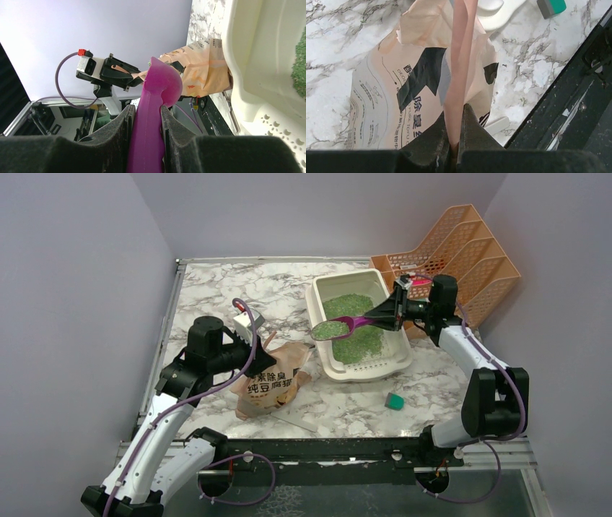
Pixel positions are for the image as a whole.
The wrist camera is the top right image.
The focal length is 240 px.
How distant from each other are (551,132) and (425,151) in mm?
408

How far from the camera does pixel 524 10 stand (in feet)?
1.52

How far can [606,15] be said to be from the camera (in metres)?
0.54

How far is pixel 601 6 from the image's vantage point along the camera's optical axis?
53.5cm

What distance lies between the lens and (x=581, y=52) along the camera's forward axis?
0.50 m

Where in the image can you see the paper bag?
[400,80]

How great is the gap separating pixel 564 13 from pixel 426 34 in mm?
406

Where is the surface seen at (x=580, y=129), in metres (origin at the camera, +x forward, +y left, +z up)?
(0.456, -0.238, -0.084)

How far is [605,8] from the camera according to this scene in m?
0.54

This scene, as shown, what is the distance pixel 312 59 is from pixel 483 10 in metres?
0.25

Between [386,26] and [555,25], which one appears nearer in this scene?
[386,26]

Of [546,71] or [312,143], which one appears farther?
[546,71]

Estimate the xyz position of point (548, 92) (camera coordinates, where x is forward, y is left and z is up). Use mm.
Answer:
(454, -173, -12)

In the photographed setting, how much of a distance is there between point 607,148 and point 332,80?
1.682 feet

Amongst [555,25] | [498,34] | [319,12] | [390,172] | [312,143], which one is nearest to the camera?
[390,172]

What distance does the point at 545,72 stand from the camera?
0.46 metres

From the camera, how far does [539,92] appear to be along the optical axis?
443 mm

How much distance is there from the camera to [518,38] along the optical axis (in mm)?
449
